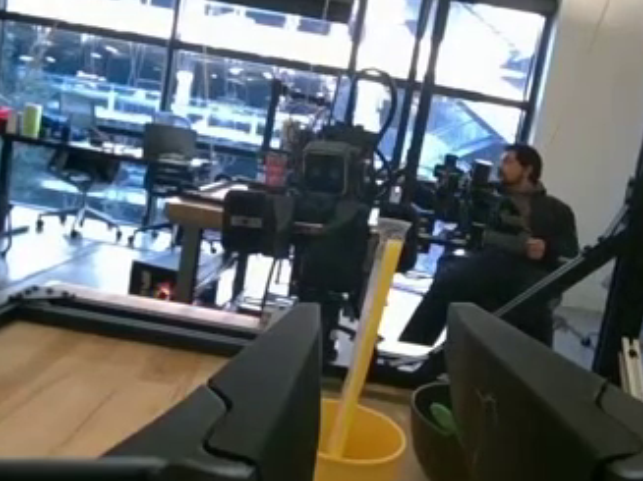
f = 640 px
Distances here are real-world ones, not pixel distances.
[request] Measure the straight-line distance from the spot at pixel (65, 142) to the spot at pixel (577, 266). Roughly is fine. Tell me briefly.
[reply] approx 4.2 m
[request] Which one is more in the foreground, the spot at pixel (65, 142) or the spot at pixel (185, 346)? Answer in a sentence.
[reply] The spot at pixel (185, 346) sits closer.
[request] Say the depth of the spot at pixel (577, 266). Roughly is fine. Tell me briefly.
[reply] Roughly 0.8 m.
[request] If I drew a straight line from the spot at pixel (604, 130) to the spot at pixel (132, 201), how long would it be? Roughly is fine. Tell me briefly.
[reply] Approximately 3.3 m.
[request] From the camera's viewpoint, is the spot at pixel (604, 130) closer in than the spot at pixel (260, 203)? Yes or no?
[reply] no
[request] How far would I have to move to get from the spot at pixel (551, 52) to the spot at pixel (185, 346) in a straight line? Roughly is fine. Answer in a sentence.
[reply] It's about 4.2 m.
